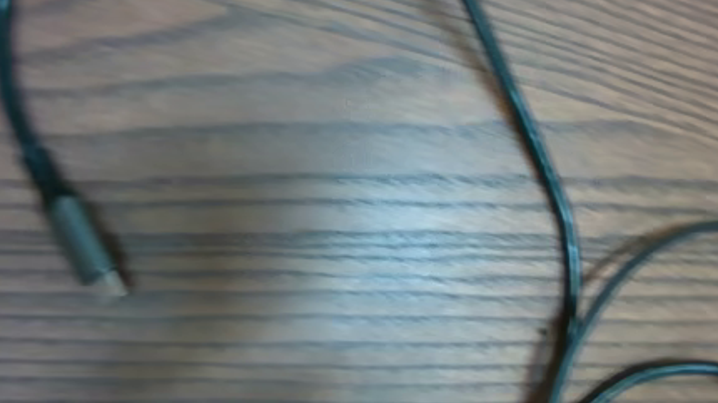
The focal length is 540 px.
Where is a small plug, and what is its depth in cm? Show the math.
Pixel: (84, 248)
Edges: (56, 197), (113, 298)
Size in the image = sqrt((113 - 56)^2 + (298 - 197)^2) = 116 px
True size: about 2.9 cm
Depth = focal length * true size / size in the image = 540 * 2.9 / 116 = 13.5 cm
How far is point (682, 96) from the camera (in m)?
0.20
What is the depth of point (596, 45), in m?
0.18
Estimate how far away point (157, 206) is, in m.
0.15
